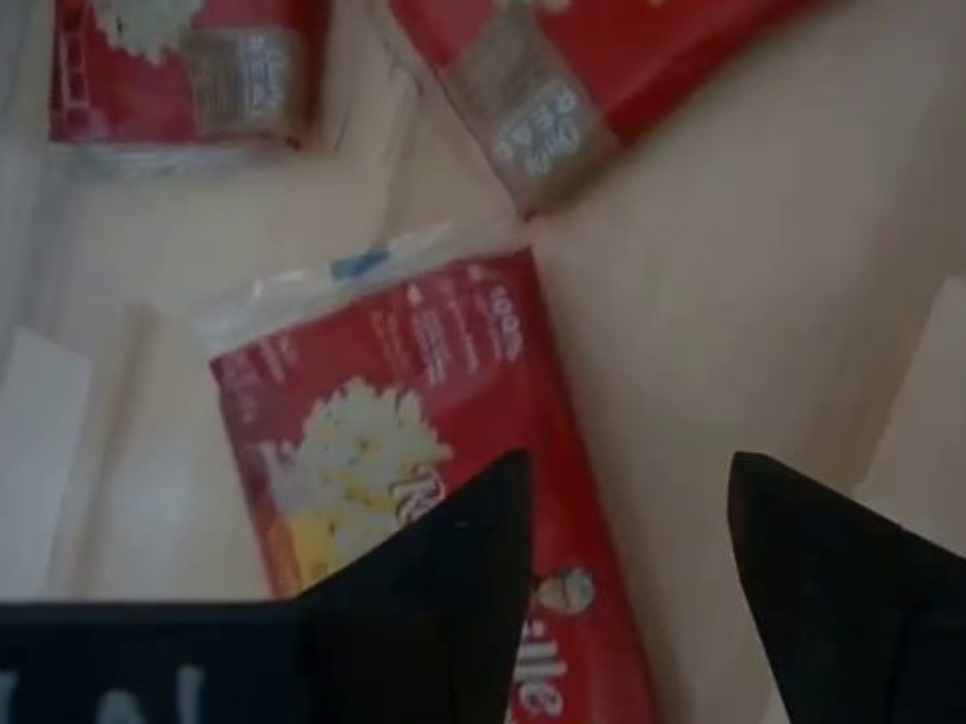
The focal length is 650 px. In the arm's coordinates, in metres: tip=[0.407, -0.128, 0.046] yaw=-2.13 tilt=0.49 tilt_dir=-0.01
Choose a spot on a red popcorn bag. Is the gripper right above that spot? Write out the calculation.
Red popcorn bag: at (385, 369)
Where the gripper would land: (678, 461)
Offset right in the image: about -0.069 m
Offset up in the image: about 0.022 m
Image right, in the arm's axes = (cos(yaw), sin(yaw)) = (cos(-2.13), sin(-2.13)) = (-0.531, -0.848)
Image up, in the arm's axes = (-sin(yaw), cos(yaw)) = (0.848, -0.531)
Move = offset right * image right + offset up * image up = -0.069 * (-0.531, -0.848) + 0.022 * (0.848, -0.531) = (0.055, 0.047) m
Goal = tip + move = (0.407, -0.128) + (0.055, 0.047) = (0.462, -0.081) m
Length of the move = sqrt(0.055^2 + 0.047^2) = 0.072 m
Lined up (within 0.02 m)? 0.072 >= 0.02, so no
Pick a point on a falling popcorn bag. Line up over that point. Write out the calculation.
Falling popcorn bag: at (184, 73)
Where the gripper would land: (678, 461)
Offset right in the image: about -0.135 m
Offset up in the image: about 0.107 m
Image right, in the arm's axes = (cos(yaw), sin(yaw)) = (cos(-2.13), sin(-2.13)) = (-0.531, -0.848)
Image up, in the arm's axes = (-sin(yaw), cos(yaw)) = (0.848, -0.531)
Move = offset right * image right + offset up * image up = -0.135 * (-0.531, -0.848) + 0.107 * (0.848, -0.531) = (0.162, 0.058) m
Goal = tip + move = (0.407, -0.128) + (0.162, 0.058) = (0.569, -0.070) m
Length of the move = sqrt(0.162^2 + 0.058^2) = 0.172 m
Already lined up (within 0.02 m)? 0.172 >= 0.02, so no
